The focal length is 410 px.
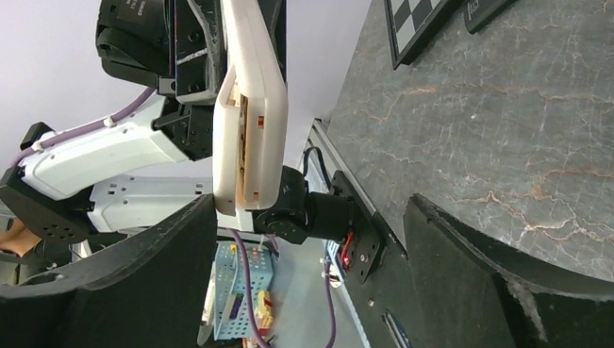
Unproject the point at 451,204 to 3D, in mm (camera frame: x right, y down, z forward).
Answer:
(138, 29, 388)

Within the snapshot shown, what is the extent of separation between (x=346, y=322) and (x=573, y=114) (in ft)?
1.239

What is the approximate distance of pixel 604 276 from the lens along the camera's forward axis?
0.242 meters

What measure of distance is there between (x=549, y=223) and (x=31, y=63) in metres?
0.782

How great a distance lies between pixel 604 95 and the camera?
0.852 feet

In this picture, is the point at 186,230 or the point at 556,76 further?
the point at 556,76

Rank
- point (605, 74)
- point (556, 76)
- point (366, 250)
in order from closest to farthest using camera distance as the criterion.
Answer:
point (605, 74)
point (556, 76)
point (366, 250)

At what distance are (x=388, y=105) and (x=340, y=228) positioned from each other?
0.585 feet

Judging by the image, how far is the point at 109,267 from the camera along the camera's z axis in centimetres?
8.2

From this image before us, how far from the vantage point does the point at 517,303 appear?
6.6 centimetres

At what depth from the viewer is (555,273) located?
0.078m

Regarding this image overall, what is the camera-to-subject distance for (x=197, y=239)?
0.399 ft

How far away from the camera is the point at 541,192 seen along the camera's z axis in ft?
0.962

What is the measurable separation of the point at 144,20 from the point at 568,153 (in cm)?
32.6

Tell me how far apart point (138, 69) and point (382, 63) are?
0.363 meters

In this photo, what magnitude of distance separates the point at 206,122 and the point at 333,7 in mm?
476

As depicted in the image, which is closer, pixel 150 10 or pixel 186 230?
pixel 186 230

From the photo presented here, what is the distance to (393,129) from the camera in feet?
1.706

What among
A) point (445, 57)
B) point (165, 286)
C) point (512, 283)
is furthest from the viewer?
point (445, 57)

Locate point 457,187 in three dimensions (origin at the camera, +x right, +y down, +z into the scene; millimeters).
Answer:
(142, 12, 382)

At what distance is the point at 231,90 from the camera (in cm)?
14.1

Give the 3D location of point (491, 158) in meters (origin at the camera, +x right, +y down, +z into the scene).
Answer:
(0.160, -0.013, 0.348)

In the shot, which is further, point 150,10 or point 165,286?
point 150,10
